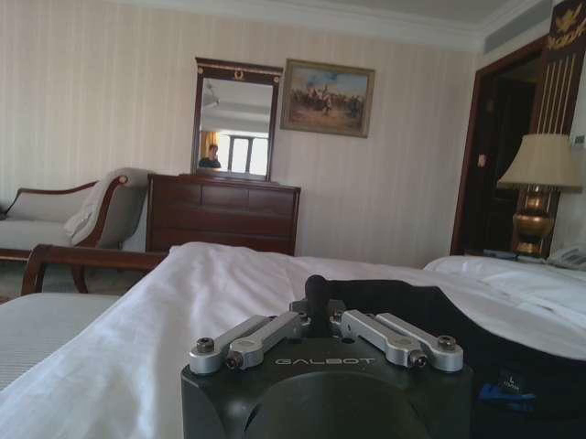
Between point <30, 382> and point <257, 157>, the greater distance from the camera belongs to point <257, 157>.
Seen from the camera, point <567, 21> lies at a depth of 2.31 m.
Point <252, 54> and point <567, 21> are 2.30 m apart.
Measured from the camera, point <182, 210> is 2.78 m away.
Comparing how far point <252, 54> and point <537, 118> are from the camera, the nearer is point <537, 118>.
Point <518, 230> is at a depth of 2.20 m.
